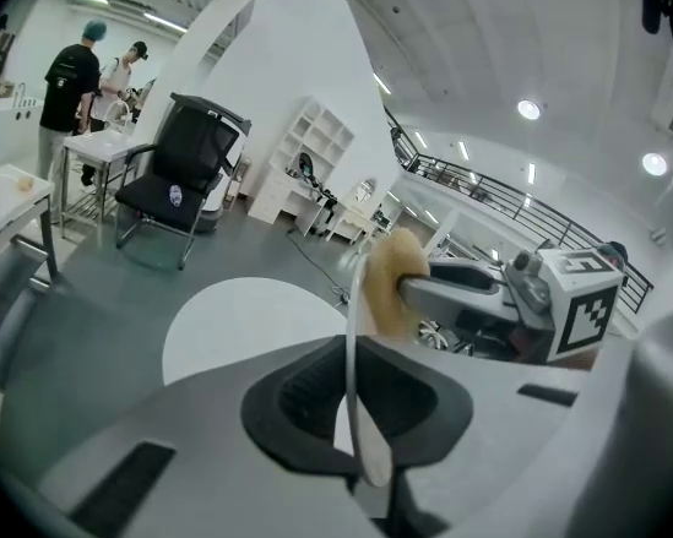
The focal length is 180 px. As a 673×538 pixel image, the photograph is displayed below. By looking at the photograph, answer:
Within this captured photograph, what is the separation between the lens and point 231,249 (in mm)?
1626

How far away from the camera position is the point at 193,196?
104.4cm

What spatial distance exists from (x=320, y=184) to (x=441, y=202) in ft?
12.938

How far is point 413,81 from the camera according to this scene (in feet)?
13.789

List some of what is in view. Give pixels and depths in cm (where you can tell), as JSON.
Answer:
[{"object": "scrubber", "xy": [395, 288], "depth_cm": 16.4}, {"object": "plate", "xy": [352, 369]}]

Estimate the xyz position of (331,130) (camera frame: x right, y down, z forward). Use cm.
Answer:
(-10.8, -217.2, 243.5)

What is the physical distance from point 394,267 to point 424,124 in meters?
9.036

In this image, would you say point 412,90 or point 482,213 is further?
point 412,90

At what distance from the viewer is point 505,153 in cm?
411.1

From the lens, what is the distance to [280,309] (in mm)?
491

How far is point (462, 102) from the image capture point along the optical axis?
3.714m

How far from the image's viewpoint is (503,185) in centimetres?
353.7

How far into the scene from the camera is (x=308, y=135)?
2.313 metres

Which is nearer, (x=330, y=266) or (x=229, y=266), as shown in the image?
(x=229, y=266)

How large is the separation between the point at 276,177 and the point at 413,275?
2.521 meters

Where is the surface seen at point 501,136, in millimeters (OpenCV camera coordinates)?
(5311, -4133, 3680)

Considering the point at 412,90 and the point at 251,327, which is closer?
the point at 251,327

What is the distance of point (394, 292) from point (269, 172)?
253.7 cm
